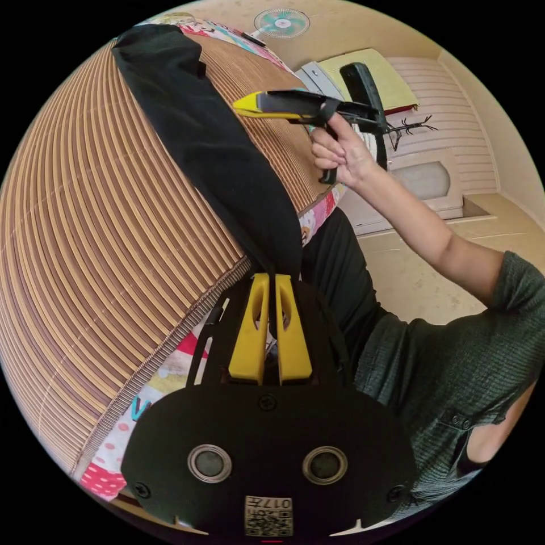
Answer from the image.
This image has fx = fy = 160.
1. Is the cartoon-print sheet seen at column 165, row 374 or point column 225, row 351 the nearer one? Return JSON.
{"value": "point column 225, row 351"}
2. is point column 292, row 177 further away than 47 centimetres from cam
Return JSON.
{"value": false}
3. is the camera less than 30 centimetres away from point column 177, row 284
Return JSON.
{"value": true}
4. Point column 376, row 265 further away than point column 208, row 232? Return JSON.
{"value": true}
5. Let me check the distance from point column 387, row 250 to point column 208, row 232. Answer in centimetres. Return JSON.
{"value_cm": 175.9}
